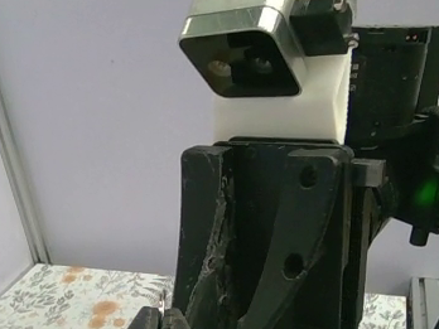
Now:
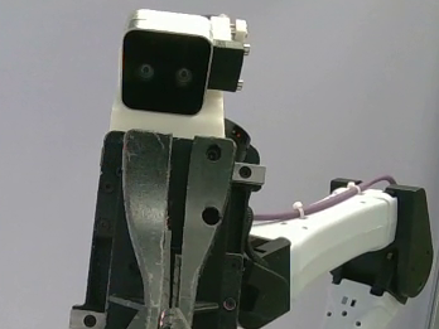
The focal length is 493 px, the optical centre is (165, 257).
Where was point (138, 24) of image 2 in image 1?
moved
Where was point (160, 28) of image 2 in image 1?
moved
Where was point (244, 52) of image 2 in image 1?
moved
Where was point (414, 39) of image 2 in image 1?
out of view
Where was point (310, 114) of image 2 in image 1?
out of view
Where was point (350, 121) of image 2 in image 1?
out of view
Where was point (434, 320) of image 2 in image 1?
out of view
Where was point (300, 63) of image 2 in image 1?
out of view
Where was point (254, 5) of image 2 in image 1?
out of view
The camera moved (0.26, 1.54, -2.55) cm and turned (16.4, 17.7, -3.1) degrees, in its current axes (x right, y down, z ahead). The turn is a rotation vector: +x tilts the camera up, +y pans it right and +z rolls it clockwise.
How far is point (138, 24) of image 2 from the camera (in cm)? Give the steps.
Match in image 1: it moved, so can't triangulate
Depth by eye ~ 21.9 cm
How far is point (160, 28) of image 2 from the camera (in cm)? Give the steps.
Match in image 1: it moved, so can't triangulate
Depth by eye ~ 21.9 cm
